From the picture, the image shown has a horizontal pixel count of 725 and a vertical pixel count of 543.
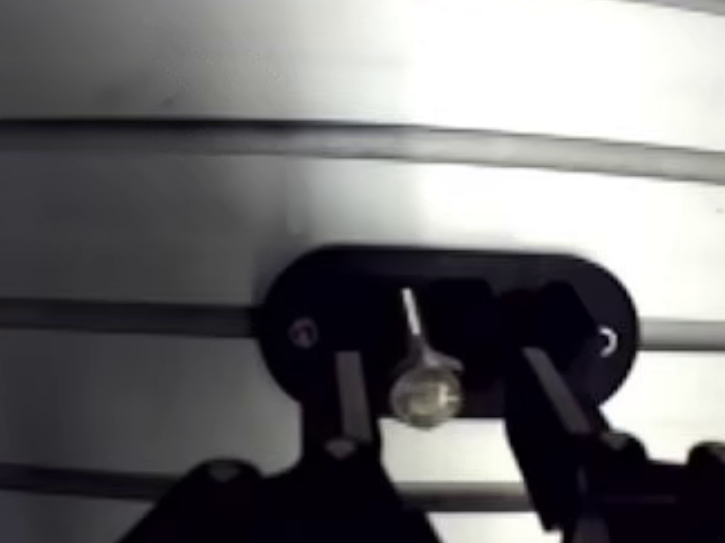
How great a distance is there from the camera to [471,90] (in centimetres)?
22.7

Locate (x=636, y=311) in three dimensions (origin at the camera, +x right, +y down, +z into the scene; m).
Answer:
(0.076, 0.011, 0.228)

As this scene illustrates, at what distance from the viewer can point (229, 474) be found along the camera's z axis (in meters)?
0.127

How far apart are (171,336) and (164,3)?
0.091m

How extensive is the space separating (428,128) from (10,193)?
0.116 metres

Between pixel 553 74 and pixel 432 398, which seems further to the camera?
pixel 553 74

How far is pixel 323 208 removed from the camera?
0.229m

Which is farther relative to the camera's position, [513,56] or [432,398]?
[513,56]

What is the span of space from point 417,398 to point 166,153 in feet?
0.312

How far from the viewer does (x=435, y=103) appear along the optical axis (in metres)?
0.226

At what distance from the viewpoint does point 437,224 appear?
9.11 inches

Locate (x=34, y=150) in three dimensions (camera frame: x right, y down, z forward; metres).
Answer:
(-0.089, -0.034, 0.221)

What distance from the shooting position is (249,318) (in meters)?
0.236

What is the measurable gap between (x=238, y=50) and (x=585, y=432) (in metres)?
0.136

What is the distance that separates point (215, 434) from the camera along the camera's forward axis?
0.771 ft

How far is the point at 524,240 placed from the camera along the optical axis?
234 millimetres
